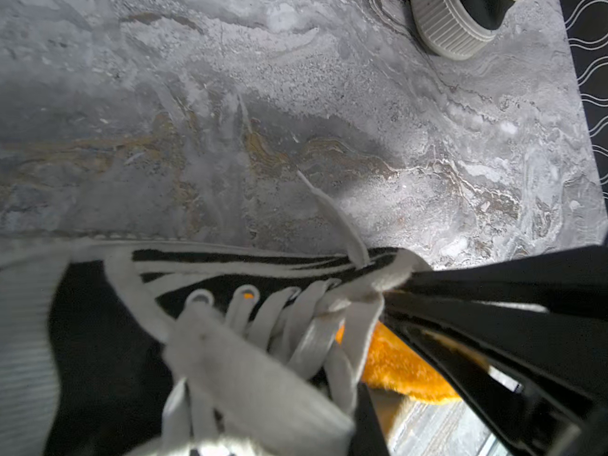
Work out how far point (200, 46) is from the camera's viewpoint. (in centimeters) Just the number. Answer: 18.0
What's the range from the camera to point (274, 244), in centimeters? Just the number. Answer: 19.9
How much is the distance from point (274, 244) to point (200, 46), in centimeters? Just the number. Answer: 11.2
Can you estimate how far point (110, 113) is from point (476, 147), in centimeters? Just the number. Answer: 28.9
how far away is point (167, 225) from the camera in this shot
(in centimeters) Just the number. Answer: 17.5
